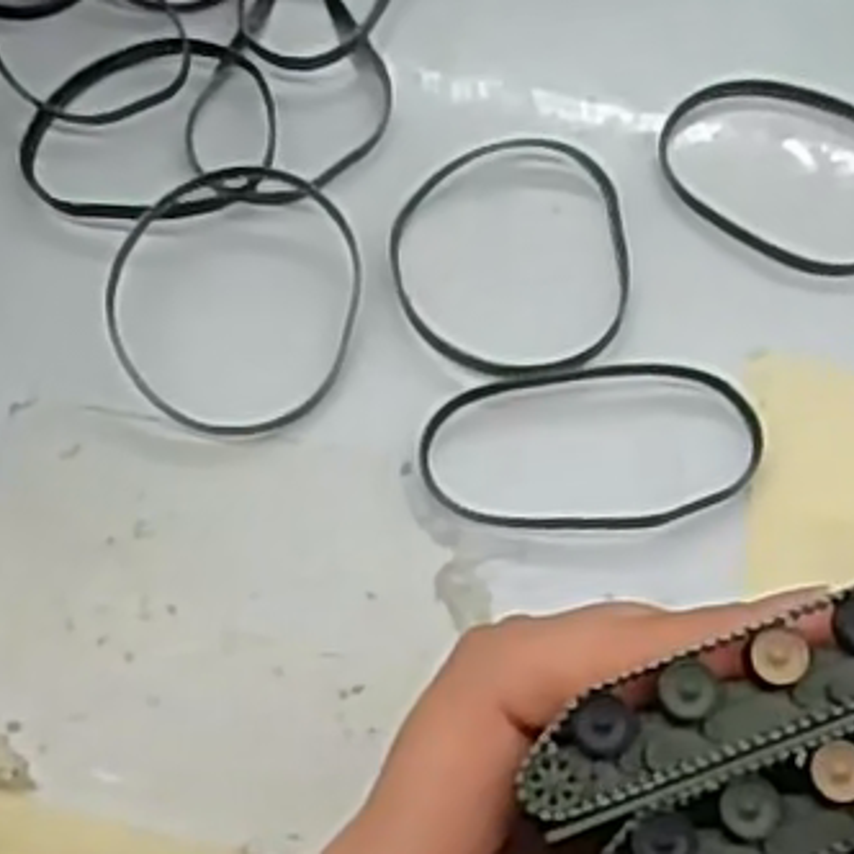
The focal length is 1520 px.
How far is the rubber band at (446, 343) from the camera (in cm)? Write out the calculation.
Edge pixels: (388, 256), (630, 256)
True span ≈ 5.6 cm
Span in pixels = 630 − 388 = 242 px
Depth = focal length × true span / span in pixels = 1520 × 5.6 / 242 = 35.2 cm
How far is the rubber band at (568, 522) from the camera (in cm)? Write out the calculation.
Edge pixels: (415, 458), (765, 439)
True span ≈ 7.6 cm
Span in pixels = √((765 − 415)² + (458 − 439)²) = 351 px
Depth = focal length × true span / span in pixels = 1520 × 7.6 / 351 = 32.9 cm
